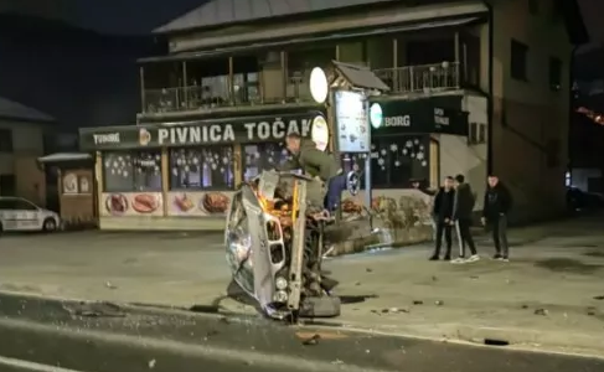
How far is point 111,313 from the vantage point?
920 cm

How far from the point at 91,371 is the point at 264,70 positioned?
20361mm

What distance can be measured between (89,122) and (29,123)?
2200mm

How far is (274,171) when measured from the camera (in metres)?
8.57

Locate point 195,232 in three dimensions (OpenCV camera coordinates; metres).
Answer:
(-3.57, 1.55, 21.95)

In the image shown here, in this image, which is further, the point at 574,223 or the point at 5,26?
the point at 574,223

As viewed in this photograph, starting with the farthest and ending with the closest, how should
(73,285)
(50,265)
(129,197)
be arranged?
1. (129,197)
2. (50,265)
3. (73,285)

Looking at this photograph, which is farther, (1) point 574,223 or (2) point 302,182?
(1) point 574,223

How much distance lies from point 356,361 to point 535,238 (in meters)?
12.2

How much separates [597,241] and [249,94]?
1419 cm

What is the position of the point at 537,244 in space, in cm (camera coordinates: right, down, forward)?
(558, 139, 1573)

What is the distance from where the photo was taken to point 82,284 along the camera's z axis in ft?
37.3

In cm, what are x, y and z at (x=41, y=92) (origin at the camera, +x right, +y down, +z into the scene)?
(-765, -275, 1910)

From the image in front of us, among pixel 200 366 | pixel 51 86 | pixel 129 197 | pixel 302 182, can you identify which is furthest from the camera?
pixel 129 197

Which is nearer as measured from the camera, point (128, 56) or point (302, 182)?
point (302, 182)

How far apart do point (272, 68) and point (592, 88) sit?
30209mm

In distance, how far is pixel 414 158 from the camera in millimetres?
20264

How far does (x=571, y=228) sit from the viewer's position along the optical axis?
20.3m

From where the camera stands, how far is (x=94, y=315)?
903 cm

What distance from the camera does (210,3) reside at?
96.7 ft

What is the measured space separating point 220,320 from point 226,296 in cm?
135

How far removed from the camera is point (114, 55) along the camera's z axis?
1046 inches

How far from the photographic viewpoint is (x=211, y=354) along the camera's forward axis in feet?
22.3
